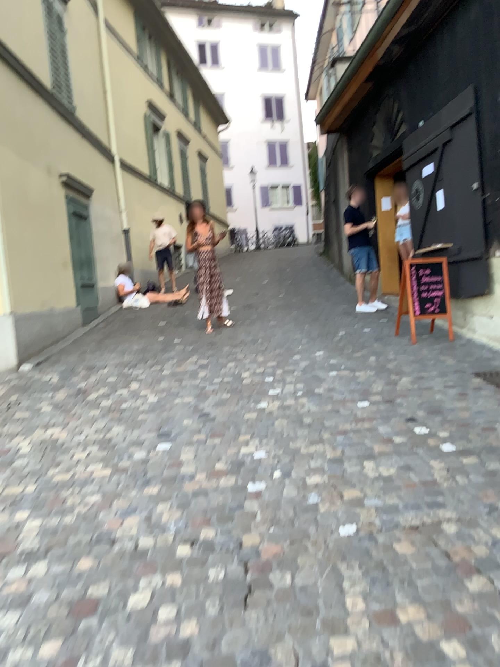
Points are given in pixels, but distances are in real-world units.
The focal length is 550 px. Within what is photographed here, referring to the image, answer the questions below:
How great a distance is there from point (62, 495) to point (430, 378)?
318cm

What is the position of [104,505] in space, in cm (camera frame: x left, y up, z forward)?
(78, -96, 296)

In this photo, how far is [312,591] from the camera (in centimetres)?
215

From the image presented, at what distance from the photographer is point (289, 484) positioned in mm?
3061

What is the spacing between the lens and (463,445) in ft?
11.2

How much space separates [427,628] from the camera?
1.91 meters

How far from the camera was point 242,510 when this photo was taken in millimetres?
2811

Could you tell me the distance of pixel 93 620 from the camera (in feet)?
6.80

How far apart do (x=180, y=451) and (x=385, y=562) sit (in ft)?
5.54

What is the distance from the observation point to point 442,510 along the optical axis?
267 centimetres

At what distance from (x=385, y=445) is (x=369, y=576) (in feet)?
4.44

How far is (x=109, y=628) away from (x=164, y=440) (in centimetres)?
183

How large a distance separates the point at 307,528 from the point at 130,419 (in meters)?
2.08

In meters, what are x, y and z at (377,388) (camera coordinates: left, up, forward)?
(-1.09, -0.52, 4.67)

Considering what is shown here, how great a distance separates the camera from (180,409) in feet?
14.7

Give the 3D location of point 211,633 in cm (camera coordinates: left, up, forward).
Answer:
(13, -109, 196)

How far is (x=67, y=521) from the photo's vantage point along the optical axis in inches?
111
